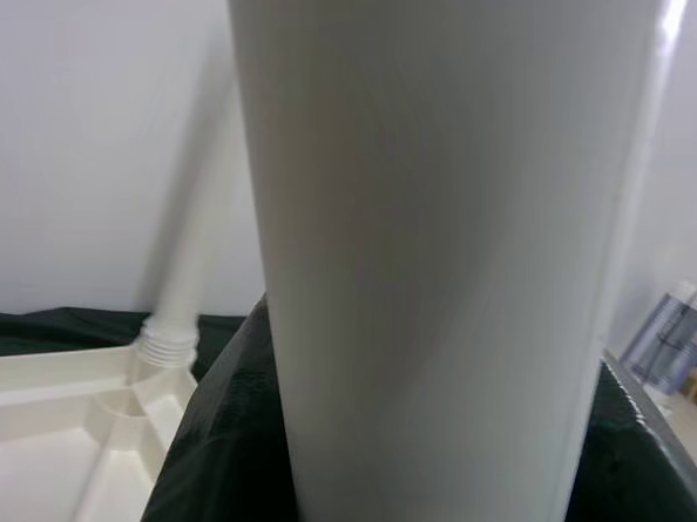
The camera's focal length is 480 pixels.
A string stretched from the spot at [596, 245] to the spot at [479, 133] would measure 0.019 m.
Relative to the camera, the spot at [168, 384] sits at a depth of 0.424 m.
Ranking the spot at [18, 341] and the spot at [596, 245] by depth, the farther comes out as the spot at [18, 341].
